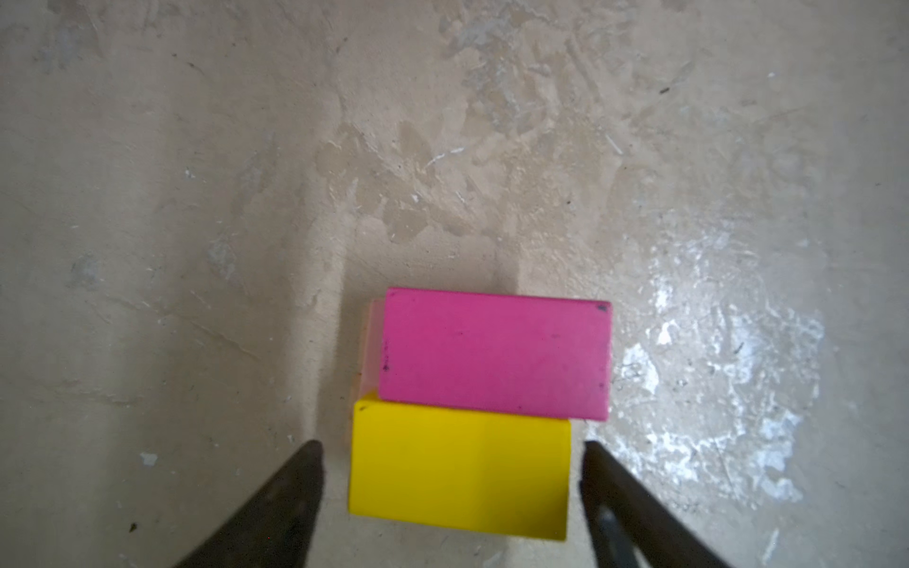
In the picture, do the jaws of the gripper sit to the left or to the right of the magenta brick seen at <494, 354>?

left

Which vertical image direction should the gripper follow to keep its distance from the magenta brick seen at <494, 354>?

down

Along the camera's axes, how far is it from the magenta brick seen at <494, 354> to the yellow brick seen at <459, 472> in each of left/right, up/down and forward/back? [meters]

0.009 left / 0.029 down / 0.000 back

